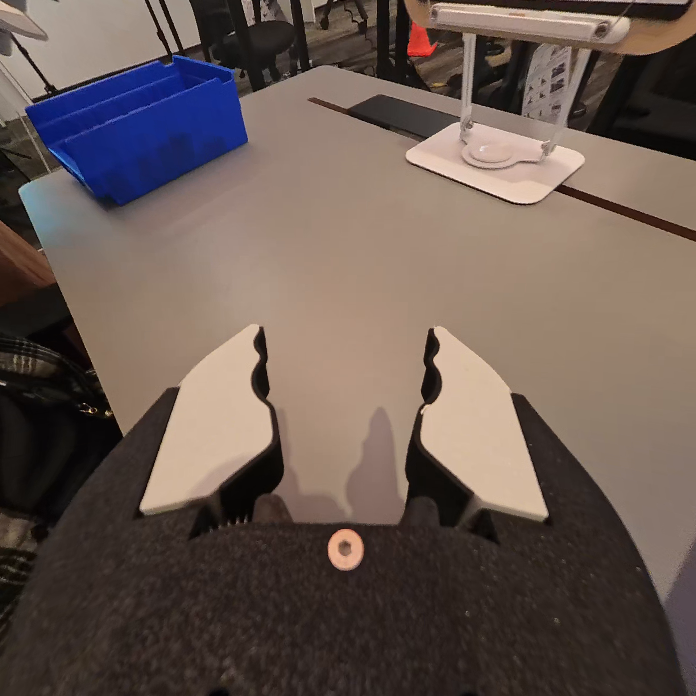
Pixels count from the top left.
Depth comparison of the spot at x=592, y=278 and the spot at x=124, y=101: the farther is the spot at x=124, y=101.
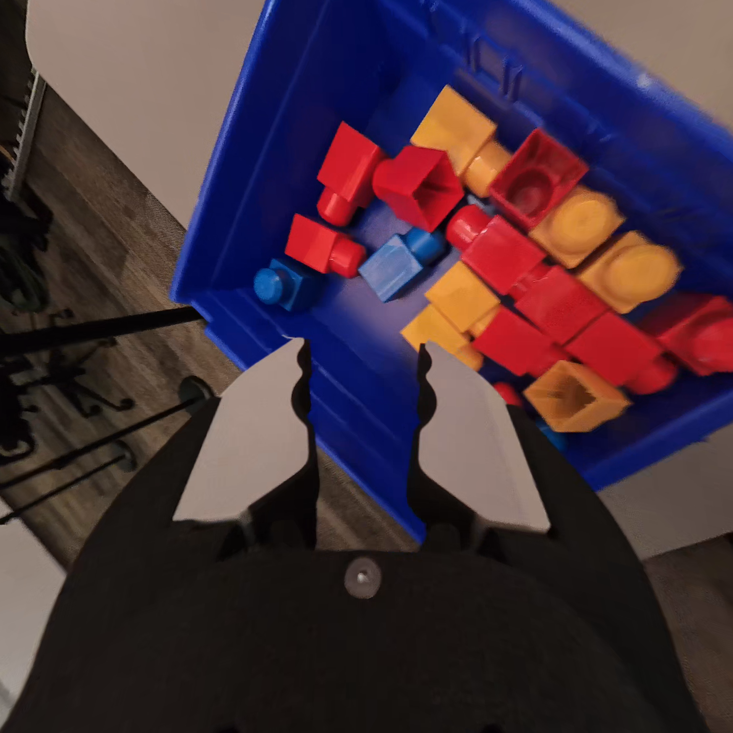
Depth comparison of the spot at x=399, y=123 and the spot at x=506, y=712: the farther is the spot at x=399, y=123.
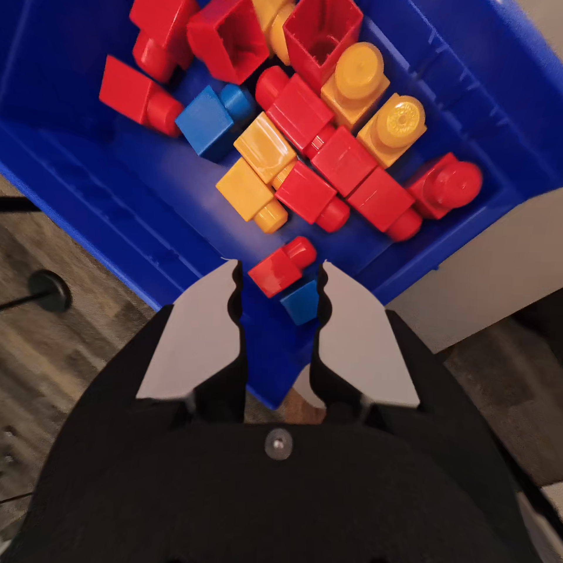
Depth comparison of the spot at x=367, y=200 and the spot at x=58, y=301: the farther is the spot at x=58, y=301.
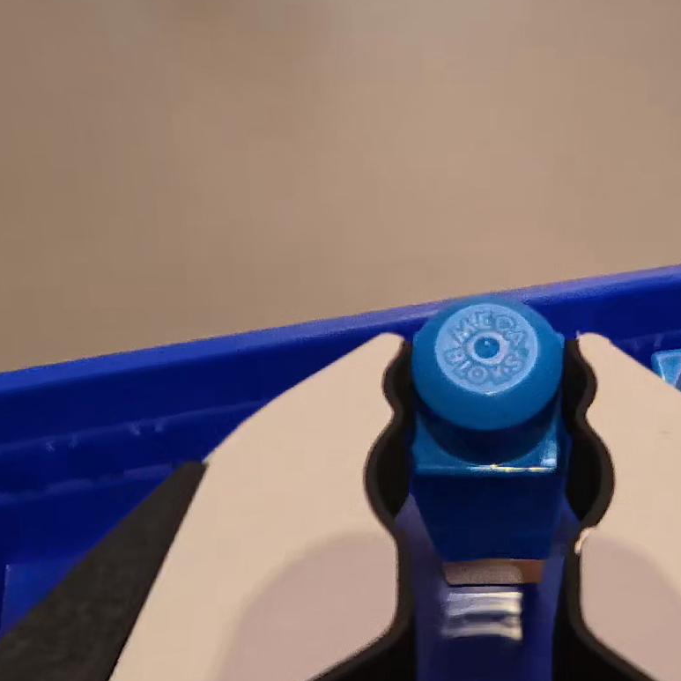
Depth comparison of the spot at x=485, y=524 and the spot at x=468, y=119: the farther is the spot at x=468, y=119.
